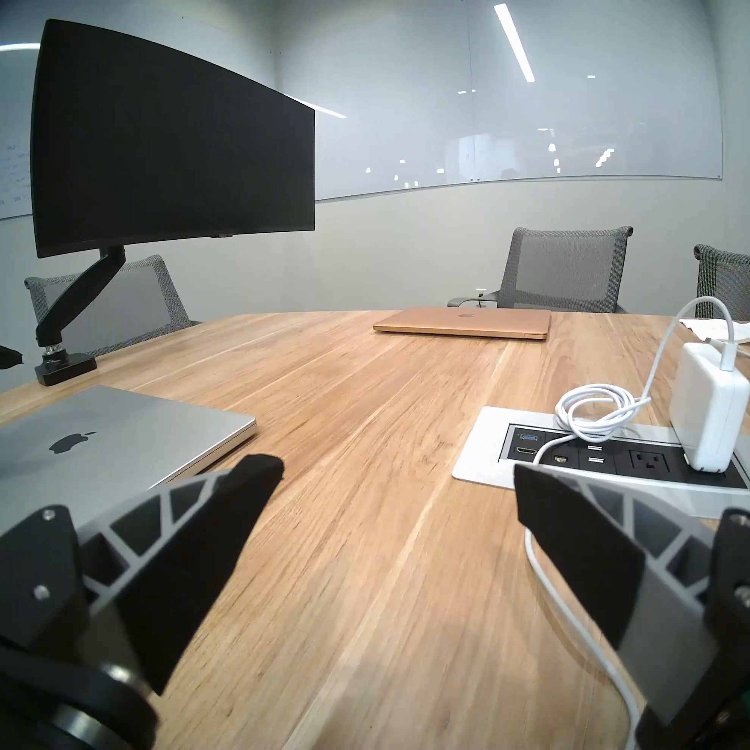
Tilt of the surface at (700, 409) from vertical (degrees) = 1
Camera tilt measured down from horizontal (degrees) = 21
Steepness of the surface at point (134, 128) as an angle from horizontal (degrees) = 83
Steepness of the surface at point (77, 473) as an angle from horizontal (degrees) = 1
